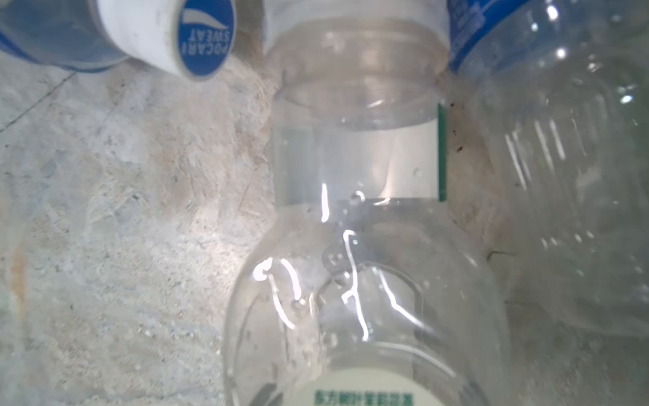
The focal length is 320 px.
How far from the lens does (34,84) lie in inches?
6.04

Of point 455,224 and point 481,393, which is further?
point 455,224

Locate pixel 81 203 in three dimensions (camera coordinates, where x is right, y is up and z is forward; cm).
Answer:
(-10.1, -0.1, 15.2)

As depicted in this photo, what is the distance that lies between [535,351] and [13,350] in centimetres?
22.7

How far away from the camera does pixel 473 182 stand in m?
0.117

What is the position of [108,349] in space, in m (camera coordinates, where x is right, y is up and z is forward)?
(-0.093, -0.061, 0.153)

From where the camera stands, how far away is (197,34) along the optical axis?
96 mm

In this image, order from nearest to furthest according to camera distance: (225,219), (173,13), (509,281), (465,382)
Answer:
(465,382), (173,13), (509,281), (225,219)

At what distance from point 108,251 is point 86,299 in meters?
0.023

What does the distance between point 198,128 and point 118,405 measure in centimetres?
12.1

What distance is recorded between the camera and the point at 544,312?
4.43 inches

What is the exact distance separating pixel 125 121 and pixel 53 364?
107 millimetres

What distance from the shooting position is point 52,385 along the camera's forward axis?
0.160m

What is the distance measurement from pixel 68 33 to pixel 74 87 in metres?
0.058

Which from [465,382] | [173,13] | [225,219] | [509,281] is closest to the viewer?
[465,382]

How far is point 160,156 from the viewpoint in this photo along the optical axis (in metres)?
0.143

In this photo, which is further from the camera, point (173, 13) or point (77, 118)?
point (77, 118)

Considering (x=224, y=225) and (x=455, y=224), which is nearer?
(x=455, y=224)

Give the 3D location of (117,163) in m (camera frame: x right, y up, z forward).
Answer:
(-0.084, 0.015, 0.148)

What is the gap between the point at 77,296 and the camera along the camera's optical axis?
0.508 feet

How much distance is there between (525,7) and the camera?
6.3 centimetres

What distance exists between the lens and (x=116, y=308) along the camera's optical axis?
151 millimetres

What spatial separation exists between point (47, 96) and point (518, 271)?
0.202 meters
